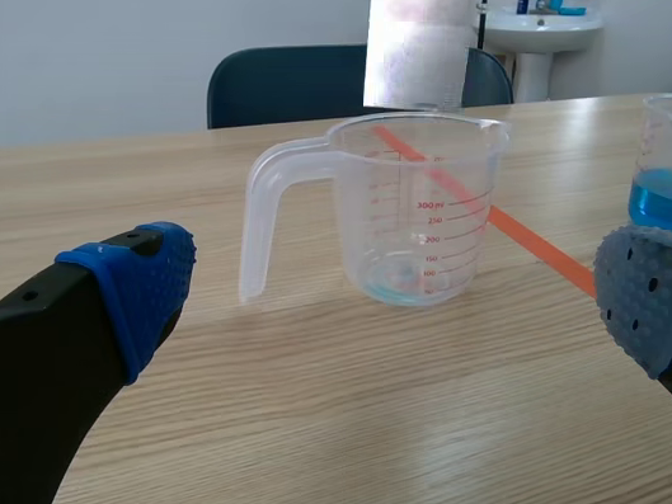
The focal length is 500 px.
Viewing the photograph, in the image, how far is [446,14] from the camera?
0.678 ft

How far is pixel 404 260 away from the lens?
0.799ft

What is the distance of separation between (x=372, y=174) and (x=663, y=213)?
0.711 ft

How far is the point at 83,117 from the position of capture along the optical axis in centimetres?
108.7

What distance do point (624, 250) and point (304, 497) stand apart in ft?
0.429

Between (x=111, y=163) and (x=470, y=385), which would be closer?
(x=470, y=385)

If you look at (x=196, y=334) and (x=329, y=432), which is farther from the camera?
(x=196, y=334)

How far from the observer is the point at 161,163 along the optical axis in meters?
0.496

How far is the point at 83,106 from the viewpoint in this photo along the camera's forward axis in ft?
3.538

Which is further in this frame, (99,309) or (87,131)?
(87,131)

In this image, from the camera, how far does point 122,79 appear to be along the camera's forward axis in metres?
1.077

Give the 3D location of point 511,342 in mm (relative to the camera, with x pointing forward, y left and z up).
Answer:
(242, -86, -44)

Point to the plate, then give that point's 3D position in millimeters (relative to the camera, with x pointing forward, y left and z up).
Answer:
(417, 31), at (209, -34, 93)

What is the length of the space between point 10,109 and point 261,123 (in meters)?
0.694

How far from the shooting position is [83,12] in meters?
1.003

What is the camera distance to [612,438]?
18.9 cm

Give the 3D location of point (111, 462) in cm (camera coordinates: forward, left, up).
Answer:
(18.3, 8.2, -7.7)

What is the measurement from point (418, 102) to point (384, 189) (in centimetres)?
4.1
